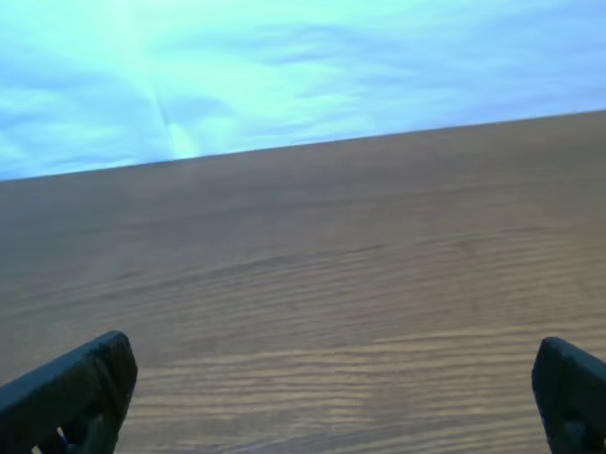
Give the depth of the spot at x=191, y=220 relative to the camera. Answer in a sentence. The camera is separated from the spot at x=191, y=220 by 531 mm.
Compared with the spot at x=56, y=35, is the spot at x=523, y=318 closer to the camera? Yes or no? Yes
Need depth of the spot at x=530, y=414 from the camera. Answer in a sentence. The distance between the camera and the spot at x=530, y=414 comes out to 272 mm.
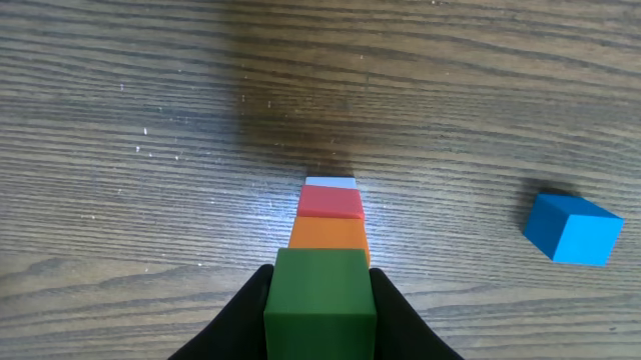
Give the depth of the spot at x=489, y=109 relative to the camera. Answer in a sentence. The camera is separated from the spot at x=489, y=109 by 161 mm.
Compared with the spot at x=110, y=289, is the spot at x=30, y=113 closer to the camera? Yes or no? Yes
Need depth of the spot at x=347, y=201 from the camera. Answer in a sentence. The distance between the camera and the spot at x=347, y=201 comes out to 133 mm.
